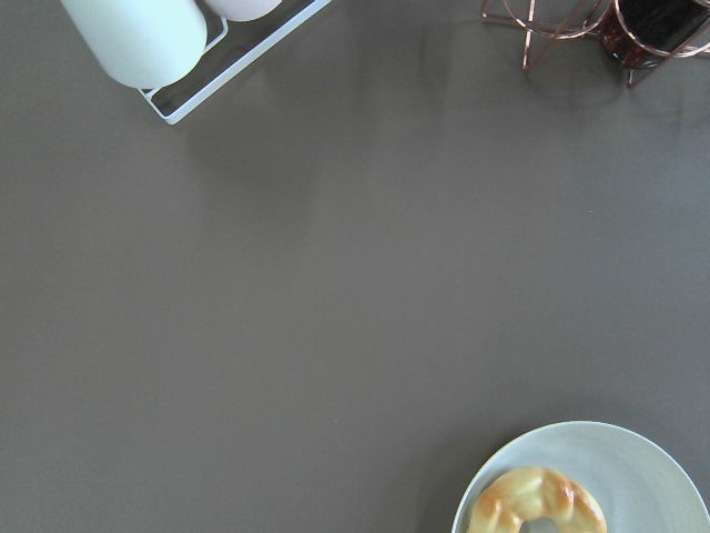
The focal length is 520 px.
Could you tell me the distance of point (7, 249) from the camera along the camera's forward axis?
1.338ft

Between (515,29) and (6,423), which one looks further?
(515,29)

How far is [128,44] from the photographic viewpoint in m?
0.307

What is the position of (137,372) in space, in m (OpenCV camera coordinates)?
(-0.170, 0.080, 0.402)

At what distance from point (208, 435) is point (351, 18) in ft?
1.172

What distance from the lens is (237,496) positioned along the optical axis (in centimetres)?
39.6

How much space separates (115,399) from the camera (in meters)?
0.400

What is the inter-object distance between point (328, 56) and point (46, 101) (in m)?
0.234

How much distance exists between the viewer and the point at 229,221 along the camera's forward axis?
414 millimetres

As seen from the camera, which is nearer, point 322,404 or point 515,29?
point 322,404

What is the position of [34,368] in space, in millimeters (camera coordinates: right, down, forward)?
(-250, 77, 401)

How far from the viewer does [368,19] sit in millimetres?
431

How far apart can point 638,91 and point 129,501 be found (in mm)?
526

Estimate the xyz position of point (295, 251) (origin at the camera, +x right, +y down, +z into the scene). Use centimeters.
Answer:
(-4.8, -1.4, 41.3)

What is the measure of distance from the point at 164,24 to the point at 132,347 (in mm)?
236

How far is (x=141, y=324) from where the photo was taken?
0.406 metres

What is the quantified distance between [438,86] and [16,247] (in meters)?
0.364

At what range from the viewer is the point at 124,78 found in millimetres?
332

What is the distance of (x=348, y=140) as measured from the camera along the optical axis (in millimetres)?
422

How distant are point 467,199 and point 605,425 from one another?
0.201 metres

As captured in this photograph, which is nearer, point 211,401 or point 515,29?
point 211,401
